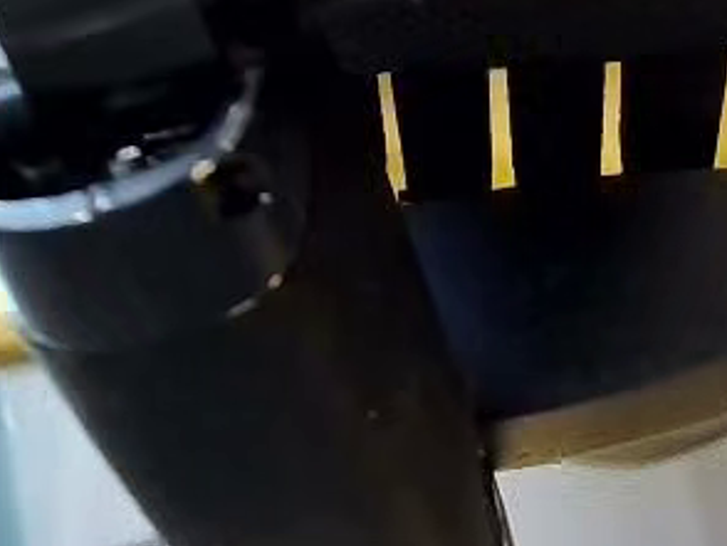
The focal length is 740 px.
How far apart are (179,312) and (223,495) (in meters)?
0.019

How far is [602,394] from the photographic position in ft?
0.261

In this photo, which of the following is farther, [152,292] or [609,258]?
[609,258]

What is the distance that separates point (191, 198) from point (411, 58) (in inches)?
0.89

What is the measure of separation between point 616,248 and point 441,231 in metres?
0.021

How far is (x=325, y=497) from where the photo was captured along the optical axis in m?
0.068

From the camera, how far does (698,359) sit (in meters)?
0.080

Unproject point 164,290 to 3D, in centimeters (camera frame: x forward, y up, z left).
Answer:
(6.1, -0.1, 1.5)

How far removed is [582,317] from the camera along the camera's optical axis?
83 millimetres

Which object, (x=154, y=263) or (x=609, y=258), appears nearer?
(x=154, y=263)

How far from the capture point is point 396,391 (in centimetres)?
6.8

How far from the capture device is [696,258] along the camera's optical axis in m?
0.084

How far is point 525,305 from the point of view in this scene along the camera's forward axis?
0.274ft

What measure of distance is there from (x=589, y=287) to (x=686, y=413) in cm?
1.9

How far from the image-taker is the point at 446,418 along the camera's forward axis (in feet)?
0.236

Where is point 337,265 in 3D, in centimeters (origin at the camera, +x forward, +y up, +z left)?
(6.3, 0.1, 0.2)

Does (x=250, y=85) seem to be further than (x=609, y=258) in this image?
No

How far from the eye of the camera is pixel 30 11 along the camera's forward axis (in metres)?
0.061

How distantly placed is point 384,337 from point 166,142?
0.023 meters

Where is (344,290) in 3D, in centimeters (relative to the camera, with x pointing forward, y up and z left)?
(6.4, -0.1, 0.2)

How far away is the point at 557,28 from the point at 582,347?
0.036m
